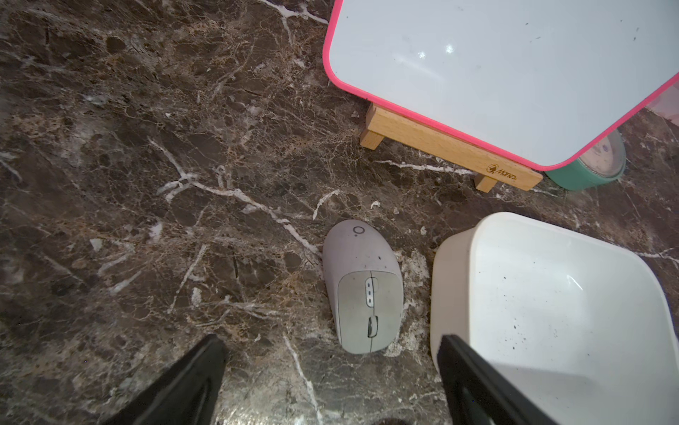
Input: how much left or right till im lined up with the white mouse
a. right: 2.6 cm b. left: 2.6 cm
Output: a. right: 2.6 cm
Input: What advance is still needed to bring the fingertips level with the white mouse?
a. 8.4 cm b. 4.2 cm c. 33.5 cm d. 16.8 cm
Output: a. 8.4 cm
